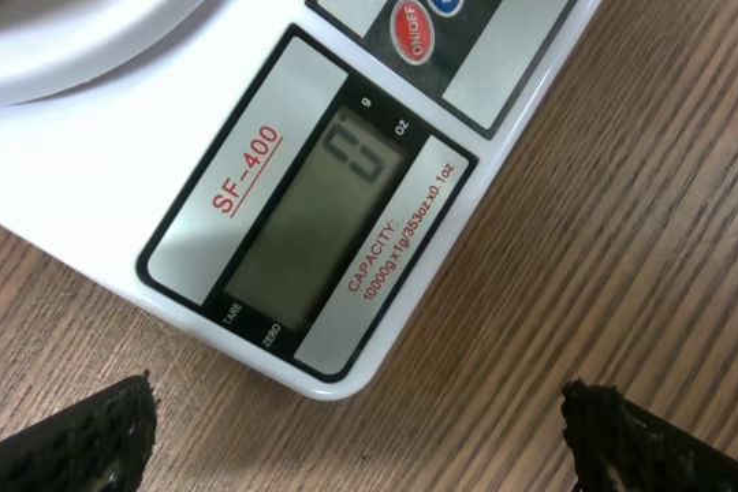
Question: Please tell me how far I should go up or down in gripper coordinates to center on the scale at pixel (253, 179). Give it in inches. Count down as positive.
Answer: -1.6

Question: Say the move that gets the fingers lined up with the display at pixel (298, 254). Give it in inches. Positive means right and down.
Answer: [-0.7, -0.9]

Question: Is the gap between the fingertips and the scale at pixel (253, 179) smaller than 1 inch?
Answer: No.

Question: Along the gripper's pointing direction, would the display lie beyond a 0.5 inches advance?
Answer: Yes.

